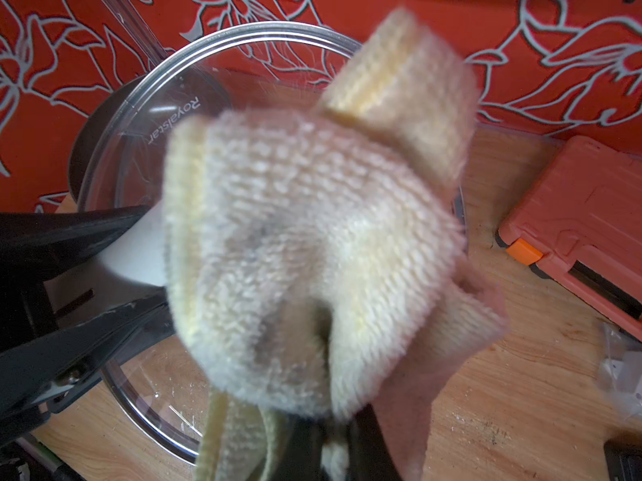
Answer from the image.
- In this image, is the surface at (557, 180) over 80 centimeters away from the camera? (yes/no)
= No.
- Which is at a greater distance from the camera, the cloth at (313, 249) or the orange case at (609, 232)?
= orange case
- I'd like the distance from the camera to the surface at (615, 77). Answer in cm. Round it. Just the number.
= 34
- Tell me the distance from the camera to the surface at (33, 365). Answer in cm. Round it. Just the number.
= 13
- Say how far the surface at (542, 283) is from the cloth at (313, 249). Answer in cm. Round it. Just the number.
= 45
